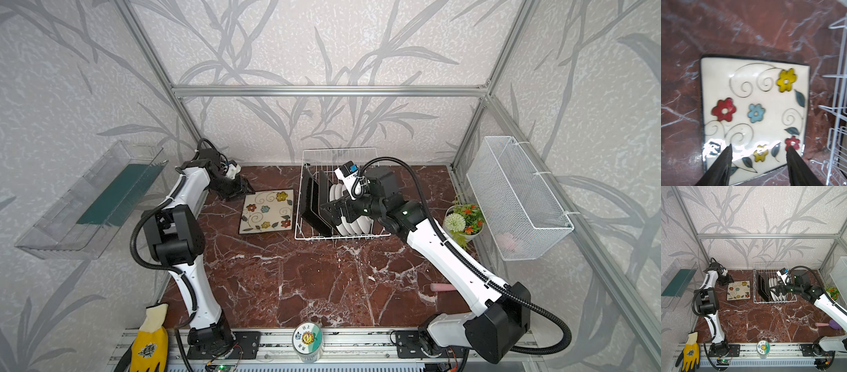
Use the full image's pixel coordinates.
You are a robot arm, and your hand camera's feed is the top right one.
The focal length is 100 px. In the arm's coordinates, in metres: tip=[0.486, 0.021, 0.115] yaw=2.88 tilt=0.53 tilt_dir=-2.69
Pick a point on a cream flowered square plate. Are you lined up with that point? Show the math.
Cream flowered square plate: pixel (756, 96)
Where the gripper would land: (735, 116)
Gap right in the image ≈ 0.038 m
Gap up in the image ≈ 0.031 m
Image right, in the arm's axes = (cos(yaw), sin(yaw)) = (cos(2.88), sin(2.88)) = (-0.966, 0.259)
Image up, in the arm's axes = (-sin(yaw), cos(yaw)) = (-0.259, -0.966)
Move = gap right × image right + gap up × image up = 0.038 × (-0.966, 0.259) + 0.031 × (-0.259, -0.966) = (-0.045, -0.020) m
Target = tip + move = (0.486, 0.021) + (-0.045, -0.020) = (0.441, 0.001) m
Length of the move = √((-0.045)² + (-0.020)²) = 0.049 m
Lined up (within 0.02 m)? 0.049 ≥ 0.02, so no
